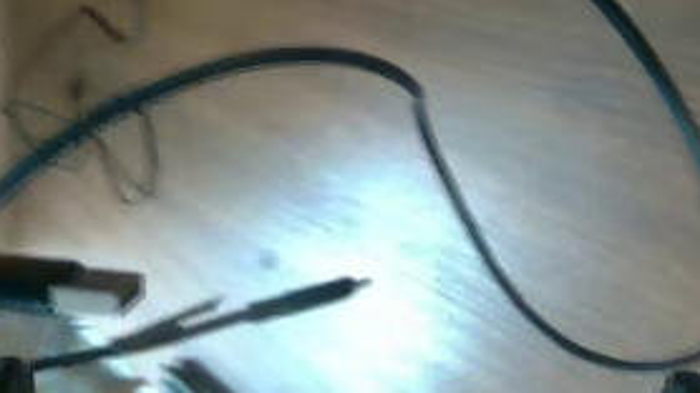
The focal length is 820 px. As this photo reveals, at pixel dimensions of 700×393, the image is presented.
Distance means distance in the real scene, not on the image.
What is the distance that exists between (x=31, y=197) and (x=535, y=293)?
61.7 centimetres

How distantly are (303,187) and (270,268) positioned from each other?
7.5cm

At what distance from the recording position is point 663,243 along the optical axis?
1.199ft

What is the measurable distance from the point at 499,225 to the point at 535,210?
0.02m

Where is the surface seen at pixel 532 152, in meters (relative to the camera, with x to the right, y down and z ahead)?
(0.090, -0.022, 0.404)

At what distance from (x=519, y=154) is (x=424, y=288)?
108mm

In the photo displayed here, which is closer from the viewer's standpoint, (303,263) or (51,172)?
(303,263)

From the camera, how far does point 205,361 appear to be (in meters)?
0.67

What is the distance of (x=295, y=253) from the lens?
1.827ft

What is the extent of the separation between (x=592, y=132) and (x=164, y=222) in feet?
1.31

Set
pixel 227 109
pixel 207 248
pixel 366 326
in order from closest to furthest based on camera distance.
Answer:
pixel 366 326, pixel 227 109, pixel 207 248

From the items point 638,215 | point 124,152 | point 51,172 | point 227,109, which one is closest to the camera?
point 638,215

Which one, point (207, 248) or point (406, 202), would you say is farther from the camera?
point (207, 248)

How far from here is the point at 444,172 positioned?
447mm

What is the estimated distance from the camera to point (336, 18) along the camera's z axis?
0.48 meters

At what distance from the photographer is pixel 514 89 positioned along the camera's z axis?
0.40 m

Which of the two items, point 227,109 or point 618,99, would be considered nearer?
point 618,99

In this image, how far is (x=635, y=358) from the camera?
388 millimetres

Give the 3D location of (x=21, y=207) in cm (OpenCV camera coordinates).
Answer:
(-35.3, 1.1, 88.6)

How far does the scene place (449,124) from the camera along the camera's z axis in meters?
0.44

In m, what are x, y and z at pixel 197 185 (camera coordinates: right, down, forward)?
(-0.116, -0.010, 0.626)

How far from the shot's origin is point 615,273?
1.265 feet

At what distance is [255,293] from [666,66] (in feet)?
1.15
